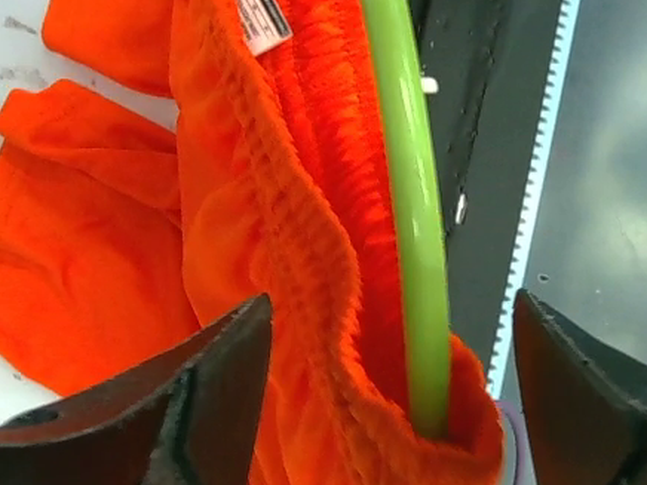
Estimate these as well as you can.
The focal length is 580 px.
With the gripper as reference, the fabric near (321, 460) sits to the left.
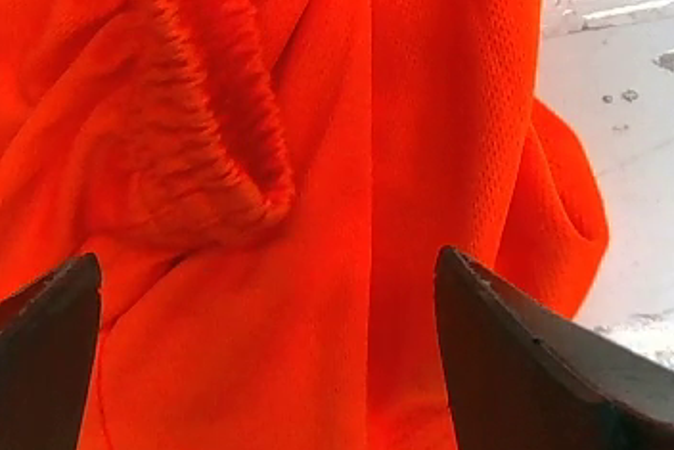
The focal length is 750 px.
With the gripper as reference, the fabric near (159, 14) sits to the left.
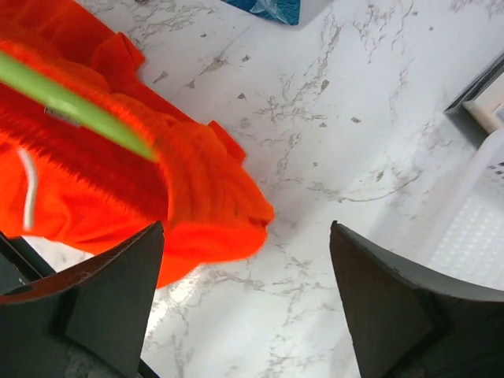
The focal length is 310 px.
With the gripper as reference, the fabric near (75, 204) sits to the left.
